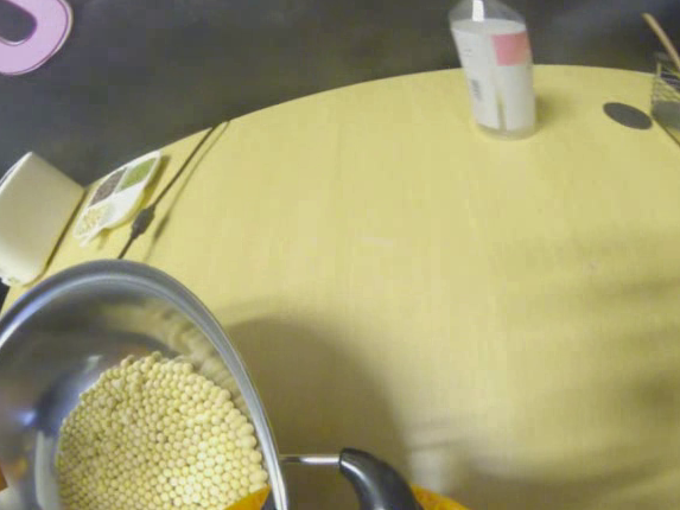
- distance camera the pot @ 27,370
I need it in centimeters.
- 18 cm
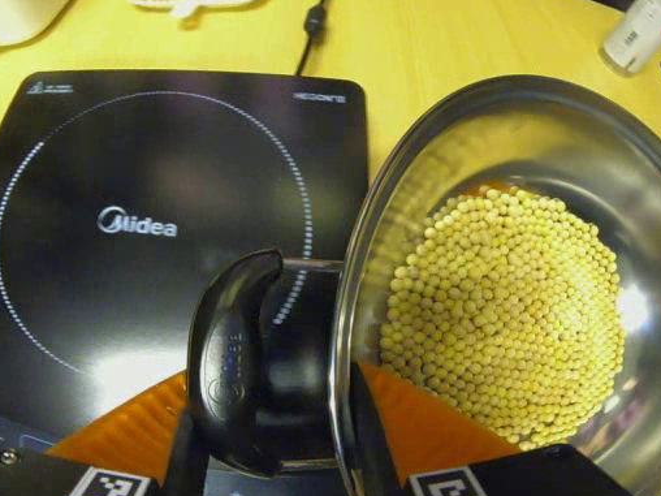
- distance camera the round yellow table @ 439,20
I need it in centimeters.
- 35 cm
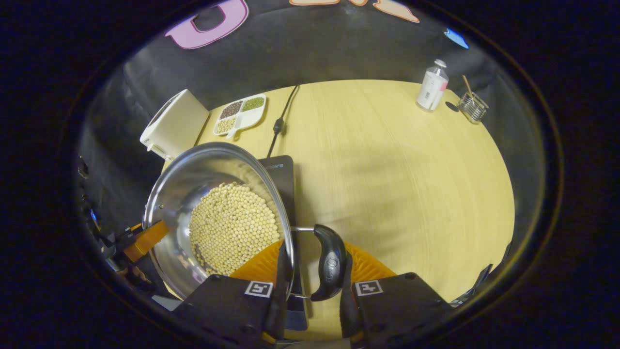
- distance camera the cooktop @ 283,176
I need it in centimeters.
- 22 cm
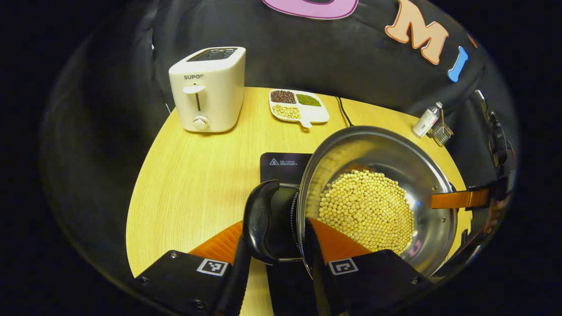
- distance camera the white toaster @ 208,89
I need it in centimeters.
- 21 cm
